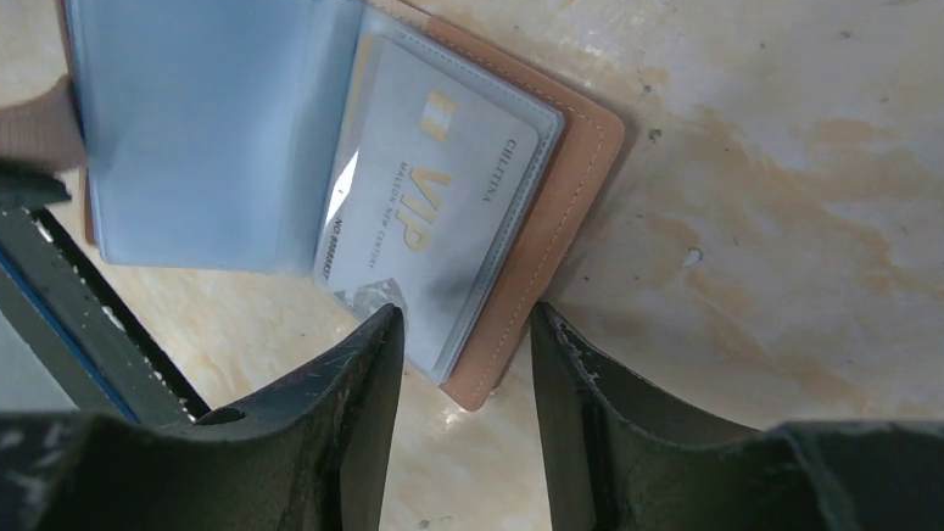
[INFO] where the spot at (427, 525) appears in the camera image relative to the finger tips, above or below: below
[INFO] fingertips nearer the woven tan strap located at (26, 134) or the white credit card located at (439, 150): white credit card
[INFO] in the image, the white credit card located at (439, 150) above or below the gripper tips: above
